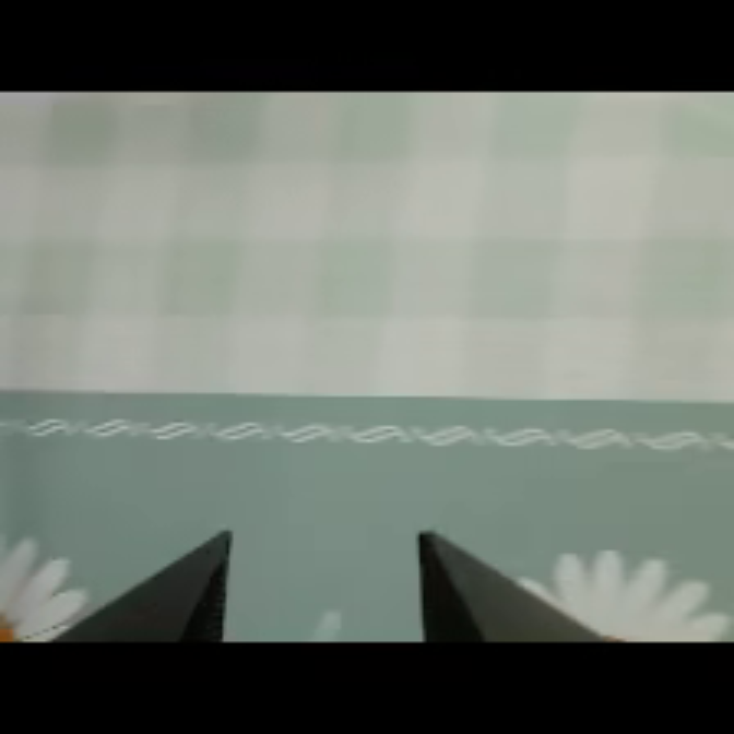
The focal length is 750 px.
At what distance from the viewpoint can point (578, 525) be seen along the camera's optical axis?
0.374 m

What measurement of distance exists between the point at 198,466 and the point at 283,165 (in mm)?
169

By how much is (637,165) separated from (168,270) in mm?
248

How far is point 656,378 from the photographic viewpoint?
37.4 cm

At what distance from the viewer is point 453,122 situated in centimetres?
39.2

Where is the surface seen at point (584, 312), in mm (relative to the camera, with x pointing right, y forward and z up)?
(135, 380, 48)

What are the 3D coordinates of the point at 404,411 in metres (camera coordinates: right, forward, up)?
(0.045, 0.391, -0.002)

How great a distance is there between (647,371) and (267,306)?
197 mm

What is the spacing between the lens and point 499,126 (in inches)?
15.27

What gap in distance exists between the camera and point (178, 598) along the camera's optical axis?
148 mm

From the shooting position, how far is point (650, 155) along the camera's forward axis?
14.82 inches

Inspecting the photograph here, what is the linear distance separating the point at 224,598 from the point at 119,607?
1.86 inches

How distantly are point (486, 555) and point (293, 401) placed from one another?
0.417 feet

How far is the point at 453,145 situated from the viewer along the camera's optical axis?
39.1 centimetres

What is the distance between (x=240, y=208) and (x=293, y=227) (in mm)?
31

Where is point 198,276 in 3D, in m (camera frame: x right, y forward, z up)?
(-0.066, 0.410, 0.072)

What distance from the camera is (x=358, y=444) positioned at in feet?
1.290

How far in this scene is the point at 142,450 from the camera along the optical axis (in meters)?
0.407
